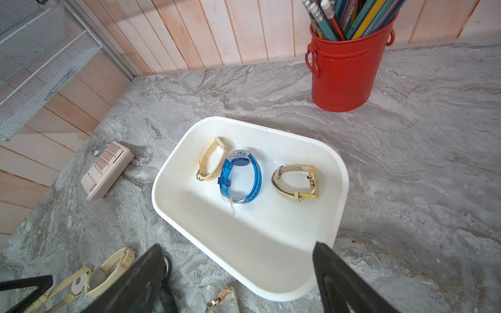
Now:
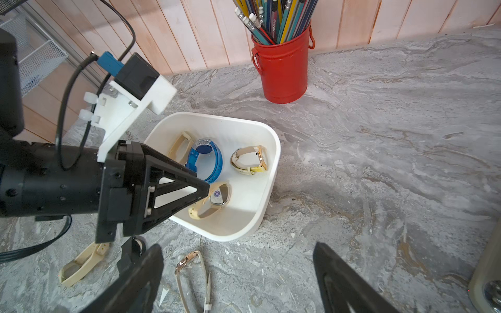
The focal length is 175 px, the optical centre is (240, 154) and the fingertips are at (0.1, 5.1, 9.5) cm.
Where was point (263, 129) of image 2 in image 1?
[321, 150]
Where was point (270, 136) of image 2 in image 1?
[332, 160]
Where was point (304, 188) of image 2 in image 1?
[368, 228]
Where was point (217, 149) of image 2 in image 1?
[256, 164]
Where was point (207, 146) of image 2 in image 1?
[245, 159]
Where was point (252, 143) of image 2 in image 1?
[301, 162]
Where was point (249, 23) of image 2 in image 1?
[318, 12]
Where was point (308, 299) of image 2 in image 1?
out of view
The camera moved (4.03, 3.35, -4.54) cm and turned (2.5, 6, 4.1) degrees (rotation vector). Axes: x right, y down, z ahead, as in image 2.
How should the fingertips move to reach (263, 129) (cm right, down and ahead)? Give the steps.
In image 1: (321, 150)
Lens distortion: small
With the camera's turn undone = (321, 150) rotated by (-2.5, -6, -4.1) degrees = (299, 153)
Parallax in x = 299 - 263 = 36 px
Pixels from centre = 299 - 240 = 59 px
Depth = (focal length · move right - pixels from centre · move ahead) / parallax = (175 · 4.03 - 59 · (-4.54)) / 36 = (705.25 - (-267.86)) / 36 = 973.11 / 36 = 27.0 cm
Right of the camera ≈ 3.6 cm
Down from the camera ≈ -3.6 cm
From the fingertips = (right, down, depth) - fingertips = (3.6, -3.6, 27.0) - (0.1, 5.1, 9.5) = (3.5, -8.7, 17.5) cm
Is that point where the fingertips would close? no
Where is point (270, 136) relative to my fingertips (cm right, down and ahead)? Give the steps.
In image 1: (332, 160)
Lens distortion: small
With the camera's turn undone = (332, 160) rotated by (-2.5, -6, -4.1) degrees = (310, 162)
Parallax in x = 310 - 270 = 40 px
Pixels from centre = 310 - 240 = 70 px
Depth = (focal length · move right - pixels from centre · move ahead) / parallax = (175 · 4.03 - 70 · (-4.54)) / 40 = (705.25 - (-317.8)) / 40 = 1023.05 / 40 = 25.6 cm
Right of the camera ≈ 4.5 cm
Down from the camera ≈ -2.5 cm
From the fingertips = (right, down, depth) - fingertips = (4.5, -2.5, 25.6) - (0.1, 5.1, 9.5) = (4.4, -7.6, 16.1) cm
Is that point where the fingertips would close? no
